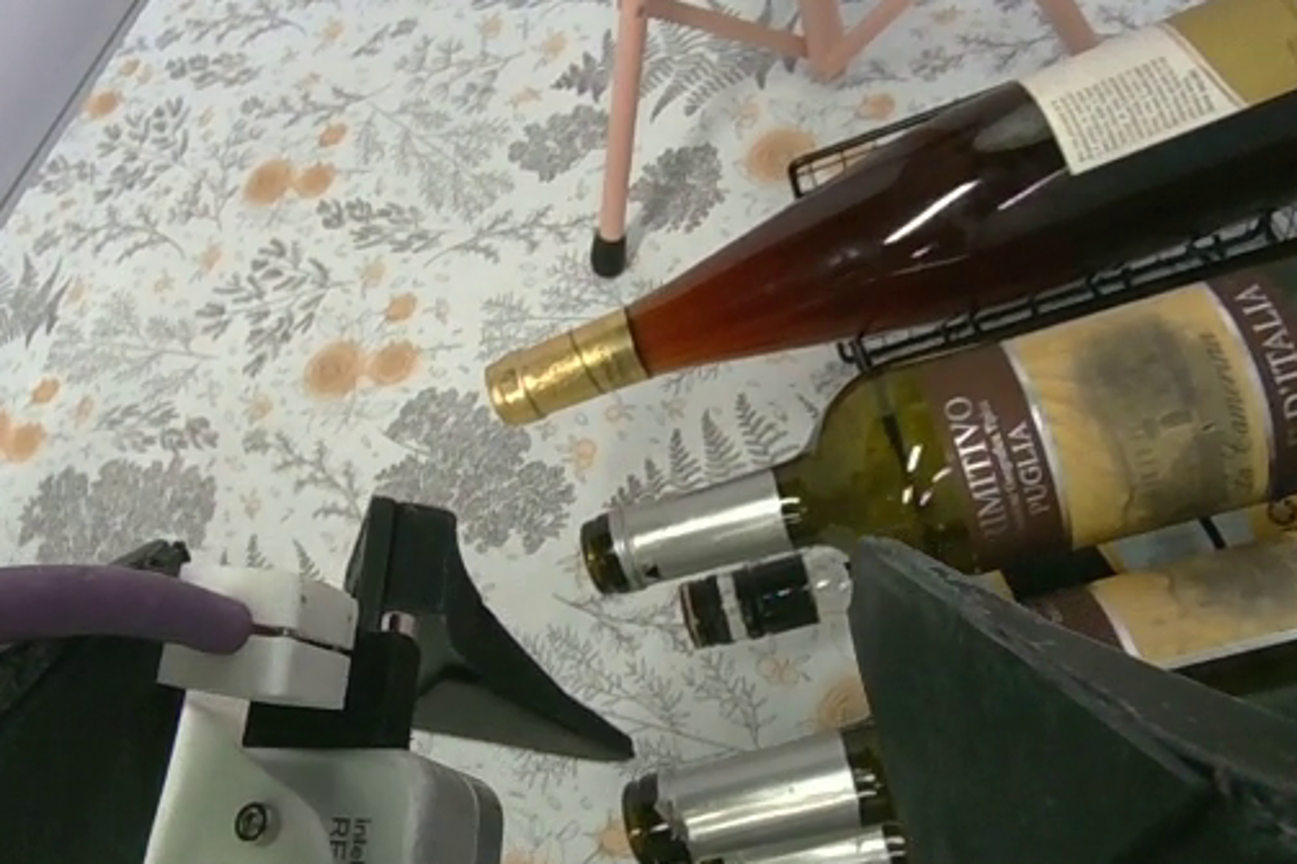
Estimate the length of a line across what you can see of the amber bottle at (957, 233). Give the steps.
Physical span ~ 7.0 cm
Opposite edges: (913, 116), (984, 302)
Span in the image = sqrt((984 - 913)**2 + (302 - 116)**2) = 199 px
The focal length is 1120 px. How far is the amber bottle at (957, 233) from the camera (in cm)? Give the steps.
Depth = focal length * physical span / span in the image = 1120 * 7.0 / 199 = 39.4 cm
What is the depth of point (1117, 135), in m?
0.353
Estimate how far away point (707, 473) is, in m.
0.553
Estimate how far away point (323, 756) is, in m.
0.158
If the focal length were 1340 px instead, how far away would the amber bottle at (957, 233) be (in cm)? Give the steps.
Depth = focal length * physical span / span in the image = 1340 * 7.0 / 199 = 47.1 cm
